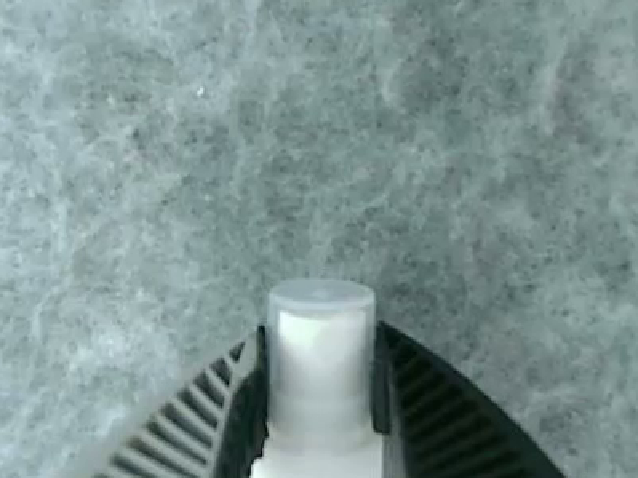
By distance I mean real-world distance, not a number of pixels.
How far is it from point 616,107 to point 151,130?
7.5 centimetres

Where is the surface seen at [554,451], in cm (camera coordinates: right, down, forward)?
(4.2, 3.8, 12.6)

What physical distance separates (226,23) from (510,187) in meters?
0.053

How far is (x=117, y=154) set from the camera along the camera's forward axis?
11.9 cm

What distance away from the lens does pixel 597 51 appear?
0.115 m

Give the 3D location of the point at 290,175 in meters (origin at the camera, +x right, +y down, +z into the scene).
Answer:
(-0.005, -0.010, 0.119)

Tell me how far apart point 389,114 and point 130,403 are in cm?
6.6

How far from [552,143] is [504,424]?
0.157 feet

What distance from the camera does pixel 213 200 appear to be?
0.394ft

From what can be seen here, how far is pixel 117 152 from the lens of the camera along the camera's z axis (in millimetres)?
119

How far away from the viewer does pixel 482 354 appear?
124 millimetres

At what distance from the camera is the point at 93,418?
126 mm

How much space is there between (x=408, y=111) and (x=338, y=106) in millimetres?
11

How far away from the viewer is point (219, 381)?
0.107m

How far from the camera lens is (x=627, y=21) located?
0.114 m

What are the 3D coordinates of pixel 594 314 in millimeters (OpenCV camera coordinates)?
(47, 13, 122)

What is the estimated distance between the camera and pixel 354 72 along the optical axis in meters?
0.116

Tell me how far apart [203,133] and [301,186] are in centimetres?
1.8
